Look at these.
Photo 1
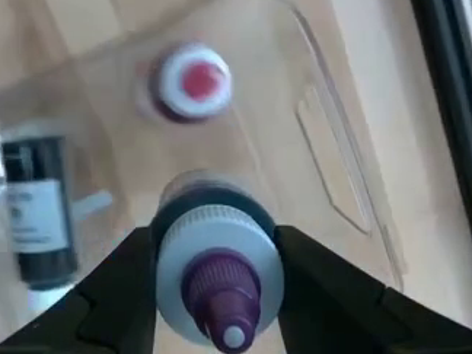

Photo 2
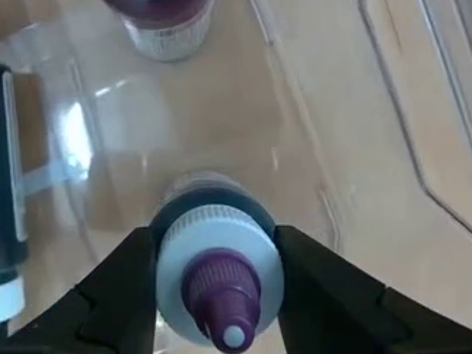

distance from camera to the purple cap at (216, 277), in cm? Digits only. 8.9
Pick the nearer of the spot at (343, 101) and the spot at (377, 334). spot at (377, 334)
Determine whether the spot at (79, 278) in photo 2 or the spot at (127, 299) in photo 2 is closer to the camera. spot at (127, 299) in photo 2
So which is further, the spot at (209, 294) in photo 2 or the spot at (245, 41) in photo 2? spot at (245, 41) in photo 2
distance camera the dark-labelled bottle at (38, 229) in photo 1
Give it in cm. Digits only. 23.6
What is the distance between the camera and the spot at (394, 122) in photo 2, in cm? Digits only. 20.4
